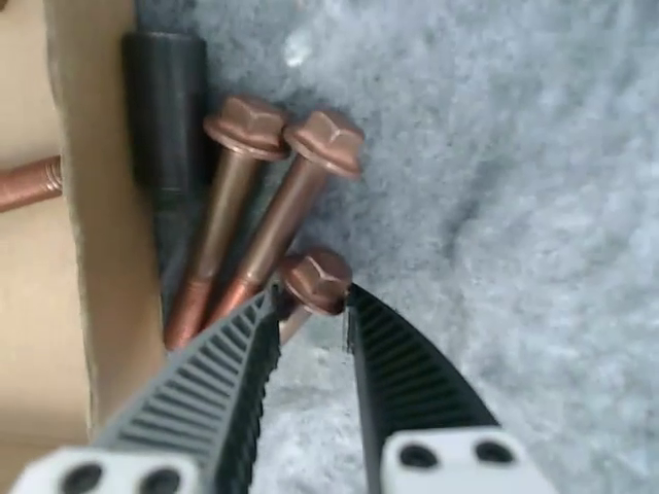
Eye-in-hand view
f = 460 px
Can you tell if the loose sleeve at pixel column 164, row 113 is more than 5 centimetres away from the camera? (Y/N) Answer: Y
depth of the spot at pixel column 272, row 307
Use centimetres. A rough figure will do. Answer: about 12 centimetres
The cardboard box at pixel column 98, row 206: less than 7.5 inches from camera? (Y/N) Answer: Y
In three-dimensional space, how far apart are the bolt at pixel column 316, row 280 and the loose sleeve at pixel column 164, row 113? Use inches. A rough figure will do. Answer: about 2 inches
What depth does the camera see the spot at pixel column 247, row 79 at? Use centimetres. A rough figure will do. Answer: about 13 centimetres
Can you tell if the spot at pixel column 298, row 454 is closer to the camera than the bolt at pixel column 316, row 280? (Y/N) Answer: N
